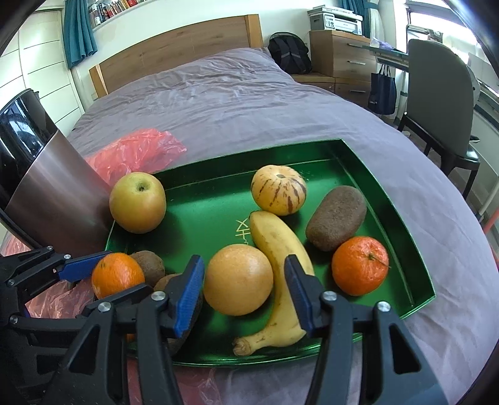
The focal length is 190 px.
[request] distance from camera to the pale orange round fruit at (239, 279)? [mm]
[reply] 110 mm
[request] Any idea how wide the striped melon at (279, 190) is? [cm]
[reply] 5.2 cm
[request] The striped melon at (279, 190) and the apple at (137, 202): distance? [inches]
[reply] 5.3 in
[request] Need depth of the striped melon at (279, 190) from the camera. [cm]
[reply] 16.2 cm
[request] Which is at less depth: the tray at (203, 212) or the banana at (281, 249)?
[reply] the banana
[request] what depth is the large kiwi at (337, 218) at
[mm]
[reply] 142 mm
